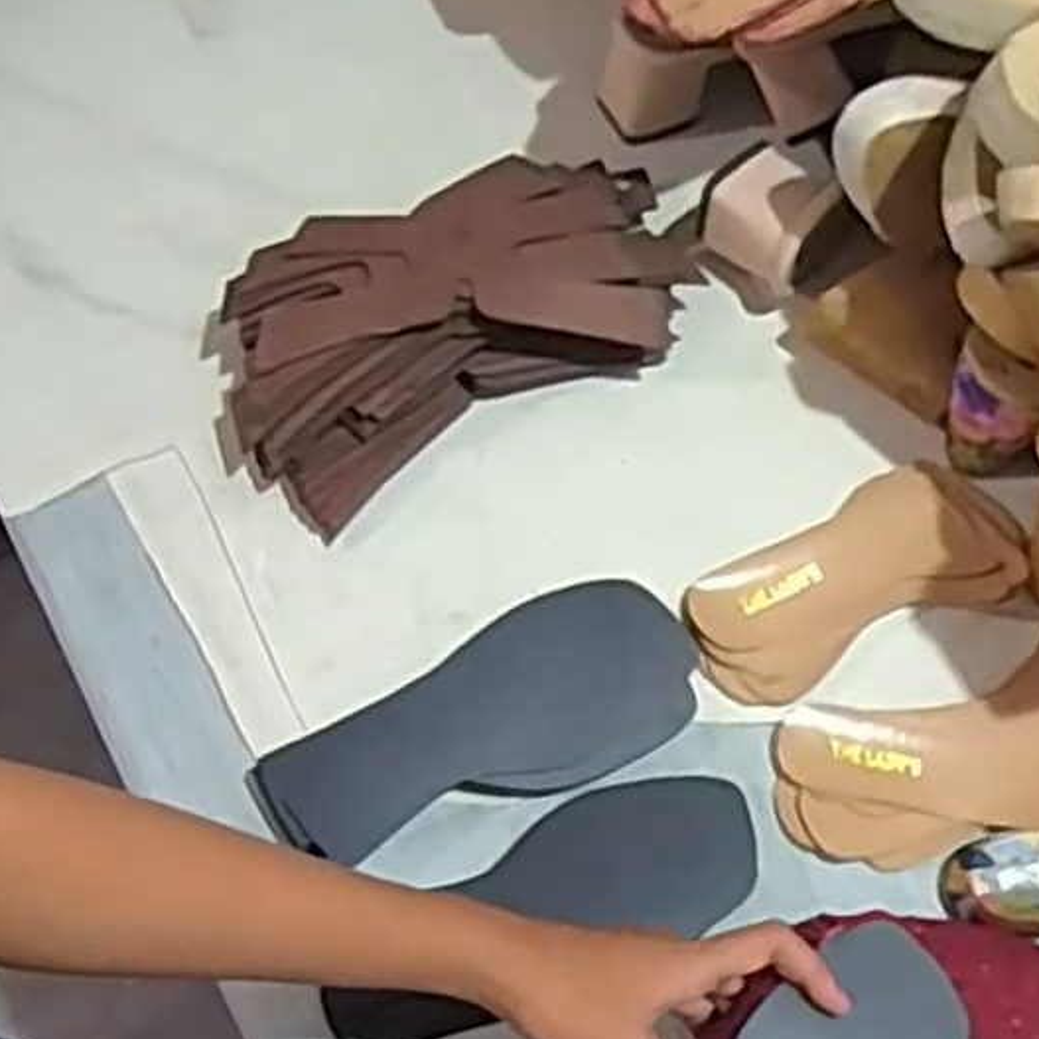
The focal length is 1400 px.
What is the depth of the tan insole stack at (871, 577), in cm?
73.0
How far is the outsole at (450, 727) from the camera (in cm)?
69.7
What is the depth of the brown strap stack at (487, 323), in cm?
74.4
